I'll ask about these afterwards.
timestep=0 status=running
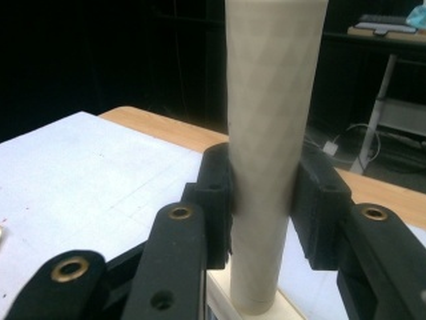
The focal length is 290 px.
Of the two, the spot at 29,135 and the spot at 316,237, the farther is the spot at 29,135.
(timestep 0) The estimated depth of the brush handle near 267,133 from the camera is 76 mm.
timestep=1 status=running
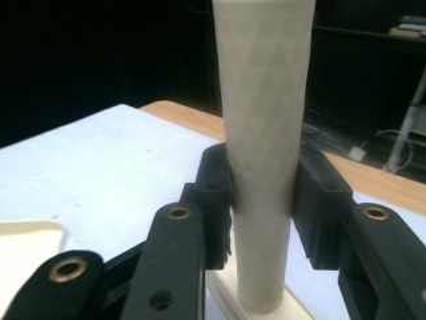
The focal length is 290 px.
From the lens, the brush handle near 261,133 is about 77 mm away.
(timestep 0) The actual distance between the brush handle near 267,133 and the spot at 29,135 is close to 541 mm.
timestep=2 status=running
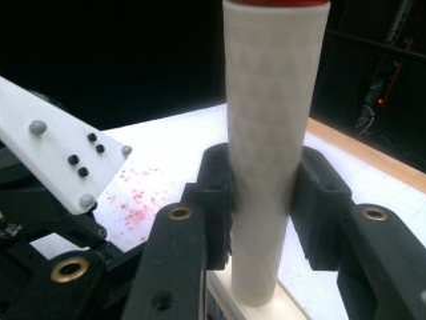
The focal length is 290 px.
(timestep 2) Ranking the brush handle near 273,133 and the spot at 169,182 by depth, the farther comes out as the spot at 169,182.
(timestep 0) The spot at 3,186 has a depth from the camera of 392 mm.
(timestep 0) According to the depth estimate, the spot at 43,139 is 496 mm from the camera.
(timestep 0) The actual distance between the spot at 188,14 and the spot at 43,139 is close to 1051 mm.
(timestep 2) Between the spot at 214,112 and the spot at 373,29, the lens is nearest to the spot at 214,112.
